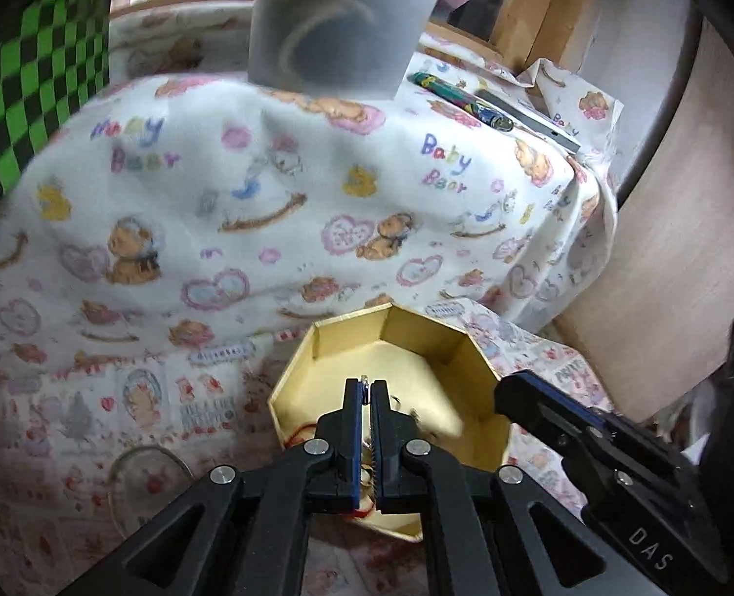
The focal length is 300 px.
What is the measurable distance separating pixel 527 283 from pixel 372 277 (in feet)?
0.510

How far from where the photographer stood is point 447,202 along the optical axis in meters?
0.149

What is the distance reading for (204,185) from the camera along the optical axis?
0.315 ft

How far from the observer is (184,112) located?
0.242ft

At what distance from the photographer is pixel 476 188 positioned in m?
0.145

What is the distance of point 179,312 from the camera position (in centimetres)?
14.0

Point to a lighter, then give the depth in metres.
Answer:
(461, 99), 0.152 metres

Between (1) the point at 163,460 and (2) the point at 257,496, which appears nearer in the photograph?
(2) the point at 257,496

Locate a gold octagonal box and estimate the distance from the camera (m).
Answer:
[412, 346], 0.197 m

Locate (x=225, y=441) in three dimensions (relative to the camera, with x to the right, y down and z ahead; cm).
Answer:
(-7.8, 7.9, 13.9)

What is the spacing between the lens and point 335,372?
18.2 cm

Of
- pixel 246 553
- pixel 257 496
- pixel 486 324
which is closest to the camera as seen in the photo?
pixel 246 553

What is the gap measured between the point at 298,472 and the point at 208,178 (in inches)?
4.06

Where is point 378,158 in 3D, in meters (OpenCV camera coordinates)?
(0.005, -0.058, 0.115)

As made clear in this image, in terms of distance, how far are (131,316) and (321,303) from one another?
117mm

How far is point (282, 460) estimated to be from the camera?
0.071 meters

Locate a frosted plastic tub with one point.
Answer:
(334, 33)

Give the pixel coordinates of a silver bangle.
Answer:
(143, 468)

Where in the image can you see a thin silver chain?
[364, 381]

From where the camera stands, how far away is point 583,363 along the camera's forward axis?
267 millimetres

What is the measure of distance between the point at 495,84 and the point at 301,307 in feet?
0.865

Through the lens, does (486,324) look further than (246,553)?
Yes

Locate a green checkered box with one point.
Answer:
(26,97)
